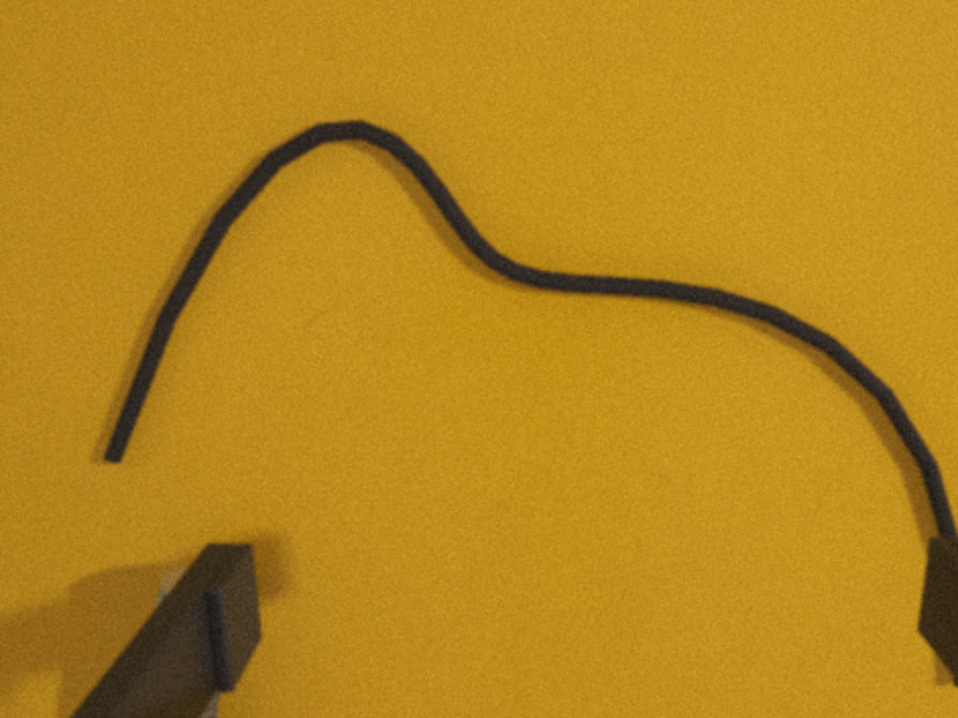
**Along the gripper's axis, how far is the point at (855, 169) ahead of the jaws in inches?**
3.9 inches ahead.

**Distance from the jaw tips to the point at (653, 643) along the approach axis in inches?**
3.9 inches in the pointing direction.

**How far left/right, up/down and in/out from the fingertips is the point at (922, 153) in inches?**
The point at (922, 153) is 3.5 inches to the right, 2.6 inches up and 3.9 inches forward.

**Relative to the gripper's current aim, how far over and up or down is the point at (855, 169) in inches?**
Shift 2.8 inches to the right and 2.4 inches up.

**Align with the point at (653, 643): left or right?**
For the point at (653, 643), it's right.

